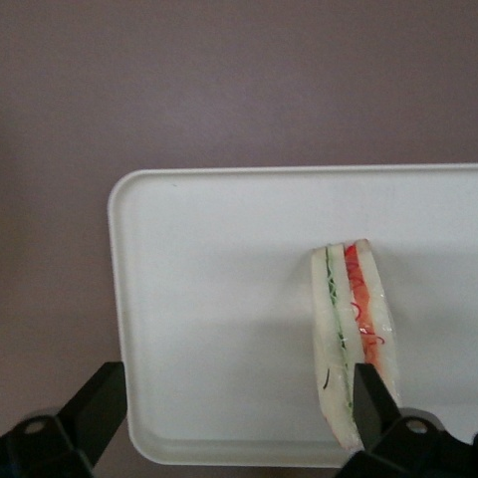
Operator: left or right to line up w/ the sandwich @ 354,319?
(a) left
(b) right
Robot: b
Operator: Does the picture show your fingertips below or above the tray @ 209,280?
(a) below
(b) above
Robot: a
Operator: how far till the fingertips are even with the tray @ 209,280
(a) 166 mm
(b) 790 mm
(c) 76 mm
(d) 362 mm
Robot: a
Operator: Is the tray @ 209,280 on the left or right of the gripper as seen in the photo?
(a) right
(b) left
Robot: b
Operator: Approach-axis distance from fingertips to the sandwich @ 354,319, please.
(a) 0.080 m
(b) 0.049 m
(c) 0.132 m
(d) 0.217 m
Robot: a
